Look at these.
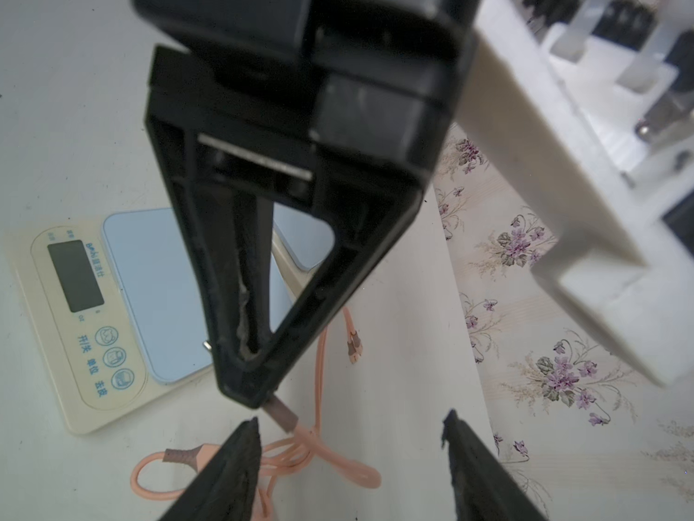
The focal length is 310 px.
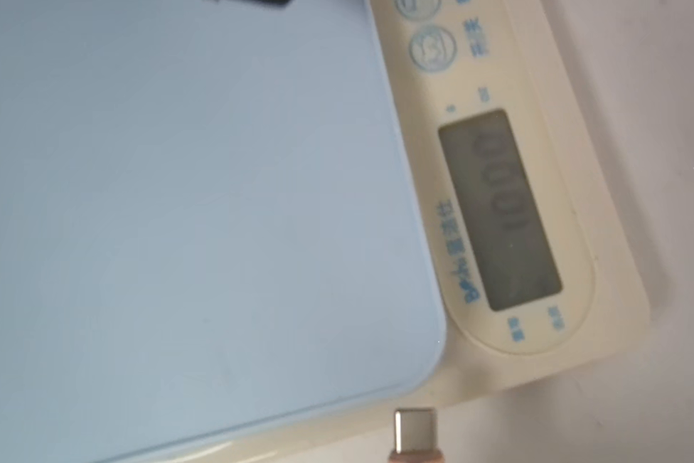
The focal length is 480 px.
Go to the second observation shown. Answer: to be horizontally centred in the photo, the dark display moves left.
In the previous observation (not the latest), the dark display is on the left.
